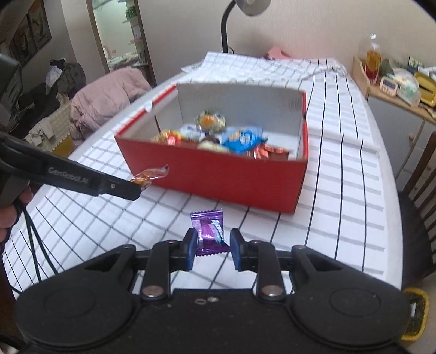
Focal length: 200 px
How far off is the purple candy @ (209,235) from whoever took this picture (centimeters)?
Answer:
14.5
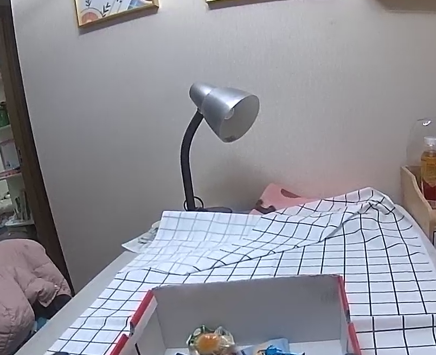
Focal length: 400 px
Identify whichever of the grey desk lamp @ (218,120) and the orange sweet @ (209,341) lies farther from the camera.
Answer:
grey desk lamp
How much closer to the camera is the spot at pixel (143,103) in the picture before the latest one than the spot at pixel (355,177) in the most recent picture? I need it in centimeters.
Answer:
58.4
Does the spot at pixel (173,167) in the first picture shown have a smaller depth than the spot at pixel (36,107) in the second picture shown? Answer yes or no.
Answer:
Yes.
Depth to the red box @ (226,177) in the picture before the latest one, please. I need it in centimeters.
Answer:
26.1
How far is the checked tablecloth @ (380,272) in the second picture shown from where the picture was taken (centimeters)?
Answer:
73.3
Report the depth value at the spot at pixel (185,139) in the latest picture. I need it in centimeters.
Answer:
112.3
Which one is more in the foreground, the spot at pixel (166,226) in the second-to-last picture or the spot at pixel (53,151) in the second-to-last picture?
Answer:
spot at pixel (166,226) in the second-to-last picture
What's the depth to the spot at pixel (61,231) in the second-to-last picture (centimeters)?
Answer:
30.3
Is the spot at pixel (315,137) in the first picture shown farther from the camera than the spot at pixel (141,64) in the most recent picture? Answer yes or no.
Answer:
No.
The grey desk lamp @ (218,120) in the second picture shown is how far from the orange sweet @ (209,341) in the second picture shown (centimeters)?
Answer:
57.4
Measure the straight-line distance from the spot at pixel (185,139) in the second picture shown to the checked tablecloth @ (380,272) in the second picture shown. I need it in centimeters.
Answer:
63.2
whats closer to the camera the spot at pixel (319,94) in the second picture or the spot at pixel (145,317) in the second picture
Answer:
spot at pixel (145,317) in the second picture
